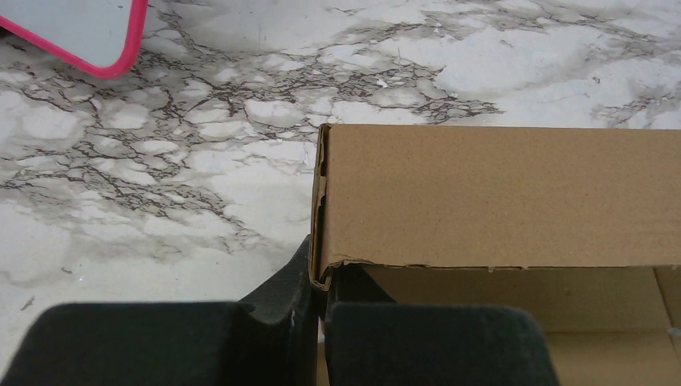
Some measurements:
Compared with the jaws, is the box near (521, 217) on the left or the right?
Right for the box near (521, 217).
